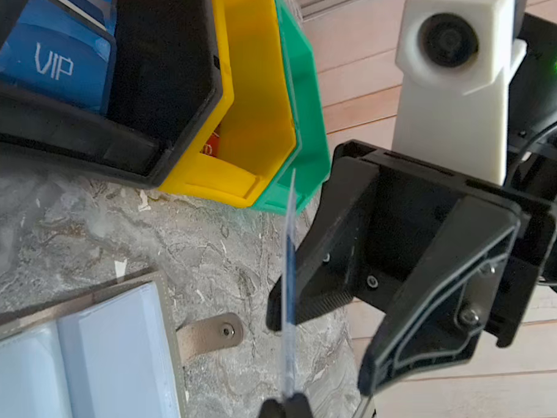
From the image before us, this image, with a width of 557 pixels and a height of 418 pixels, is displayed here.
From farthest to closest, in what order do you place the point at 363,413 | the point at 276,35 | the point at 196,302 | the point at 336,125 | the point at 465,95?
the point at 336,125
the point at 363,413
the point at 276,35
the point at 196,302
the point at 465,95

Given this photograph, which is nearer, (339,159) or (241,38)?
(339,159)

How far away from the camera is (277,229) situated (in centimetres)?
48.7

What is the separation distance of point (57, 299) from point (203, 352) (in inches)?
4.50

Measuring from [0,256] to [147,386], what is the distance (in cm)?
10.0

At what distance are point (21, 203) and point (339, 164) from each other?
0.148 m

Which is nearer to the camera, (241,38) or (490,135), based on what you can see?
(490,135)

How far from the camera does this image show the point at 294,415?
0.286 ft

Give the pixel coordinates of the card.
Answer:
[289,282]

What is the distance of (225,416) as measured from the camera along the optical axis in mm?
321

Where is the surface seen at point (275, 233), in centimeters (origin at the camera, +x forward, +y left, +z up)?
(47.5, 0.4, -2.5)

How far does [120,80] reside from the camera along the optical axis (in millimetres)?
244

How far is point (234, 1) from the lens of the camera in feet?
1.164

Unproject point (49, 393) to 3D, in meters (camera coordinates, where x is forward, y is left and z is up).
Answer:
(0.182, 0.098, -0.073)

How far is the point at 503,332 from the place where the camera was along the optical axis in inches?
7.34

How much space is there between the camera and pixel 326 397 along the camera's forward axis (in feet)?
1.784

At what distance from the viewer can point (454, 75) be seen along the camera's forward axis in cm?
14.4

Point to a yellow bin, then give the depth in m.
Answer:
[248, 60], 0.352 m

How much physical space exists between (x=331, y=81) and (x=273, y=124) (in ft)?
1.880
